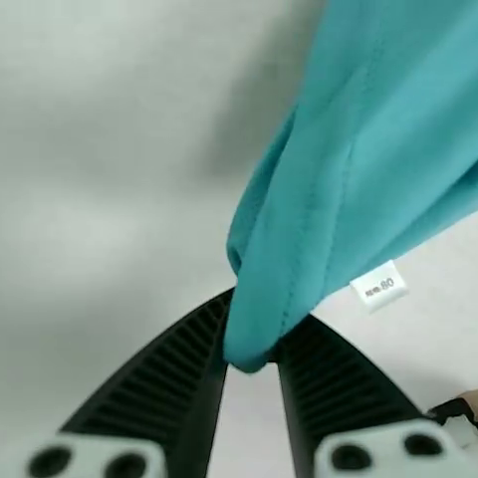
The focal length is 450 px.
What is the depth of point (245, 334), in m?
0.113
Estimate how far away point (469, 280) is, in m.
0.202
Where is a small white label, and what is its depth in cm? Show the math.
Pixel: (377, 288)
Edges: (360, 297), (401, 274)
Size in the image = sqrt((401 - 360)^2 + (297 - 274)^2) = 47 px
Physical size ≈ 2.0 cm
Depth = focal length * physical size / size in the image = 450 * 2.0 / 47 = 19.1 cm
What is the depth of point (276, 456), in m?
0.250
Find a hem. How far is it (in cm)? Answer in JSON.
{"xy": [259, 300], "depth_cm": 11.4}
